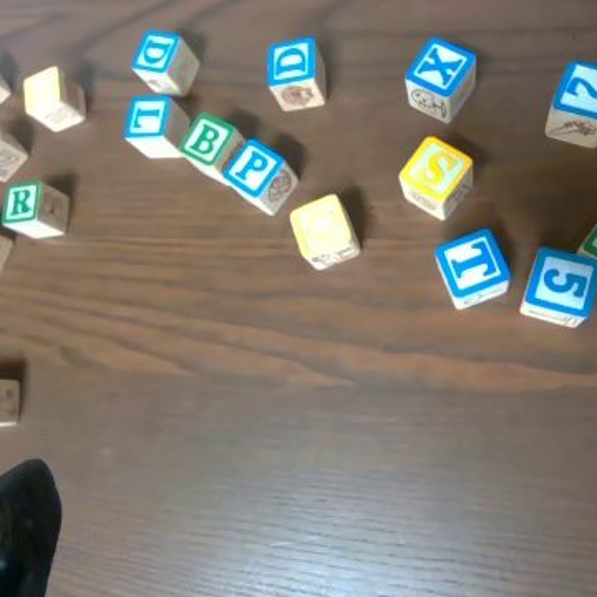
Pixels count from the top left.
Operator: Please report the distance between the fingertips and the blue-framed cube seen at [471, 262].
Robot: About 20.6 centimetres from the blue-framed cube seen at [471, 262].
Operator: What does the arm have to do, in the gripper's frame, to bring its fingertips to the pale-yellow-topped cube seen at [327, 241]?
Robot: Using the gripper's own axes, the move from the fingertips to the pale-yellow-topped cube seen at [327, 241] is 0.7 centimetres to the right, 2.7 centimetres down and 21.6 centimetres forward.
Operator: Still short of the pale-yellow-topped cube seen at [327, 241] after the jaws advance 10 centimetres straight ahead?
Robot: Yes.
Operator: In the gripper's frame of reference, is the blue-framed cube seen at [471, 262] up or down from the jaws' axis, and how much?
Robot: The TCP, moving up or down in gripper coordinates to center on the blue-framed cube seen at [471, 262], needs to go 2.8 centimetres down.
